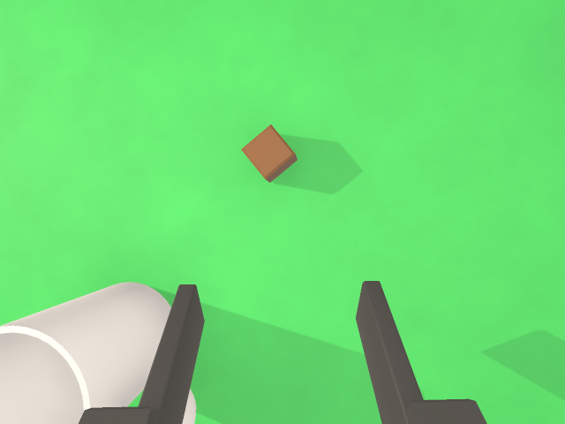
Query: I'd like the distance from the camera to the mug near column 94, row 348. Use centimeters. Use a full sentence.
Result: The distance from the camera to the mug near column 94, row 348 is 14.5 cm.
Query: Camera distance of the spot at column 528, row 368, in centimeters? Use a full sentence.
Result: The depth at the spot at column 528, row 368 is 19.5 cm.
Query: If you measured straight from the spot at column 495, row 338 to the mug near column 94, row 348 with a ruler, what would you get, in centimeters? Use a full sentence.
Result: The actual distance between the spot at column 495, row 338 and the mug near column 94, row 348 is close to 22.8 cm.
